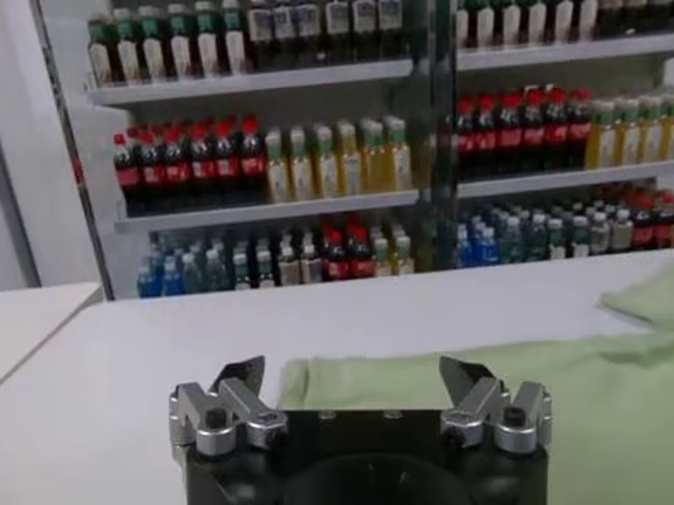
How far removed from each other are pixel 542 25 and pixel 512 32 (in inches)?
3.39

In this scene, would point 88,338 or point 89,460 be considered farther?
point 88,338

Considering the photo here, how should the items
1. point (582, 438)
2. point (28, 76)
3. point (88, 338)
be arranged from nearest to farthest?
point (582, 438), point (88, 338), point (28, 76)

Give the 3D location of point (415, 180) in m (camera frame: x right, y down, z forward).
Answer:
(0.227, -0.210, 1.325)

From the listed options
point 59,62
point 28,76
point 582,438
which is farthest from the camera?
point 28,76

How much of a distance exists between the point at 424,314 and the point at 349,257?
93.1 centimetres

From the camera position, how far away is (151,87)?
1.160 metres

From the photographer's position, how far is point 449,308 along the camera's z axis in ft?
1.542

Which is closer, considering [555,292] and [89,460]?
[89,460]

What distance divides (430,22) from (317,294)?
0.898 meters

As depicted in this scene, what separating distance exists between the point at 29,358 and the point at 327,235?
1012mm

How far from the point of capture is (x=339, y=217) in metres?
1.513

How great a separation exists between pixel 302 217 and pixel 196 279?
41.8cm

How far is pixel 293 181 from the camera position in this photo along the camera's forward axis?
131.0 cm

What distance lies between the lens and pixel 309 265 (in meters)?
1.352

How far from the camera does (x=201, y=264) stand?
133.7 cm

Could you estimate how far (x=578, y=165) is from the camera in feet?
4.512

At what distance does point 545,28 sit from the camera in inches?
50.54

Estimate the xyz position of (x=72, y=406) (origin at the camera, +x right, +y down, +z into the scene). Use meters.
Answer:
(-0.213, 0.124, 0.354)

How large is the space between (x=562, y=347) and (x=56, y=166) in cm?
203.8

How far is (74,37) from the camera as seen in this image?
113.9 cm

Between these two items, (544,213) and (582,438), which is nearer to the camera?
(582,438)

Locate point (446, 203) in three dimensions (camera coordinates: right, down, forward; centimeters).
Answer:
(30.2, -13.4, 125.2)
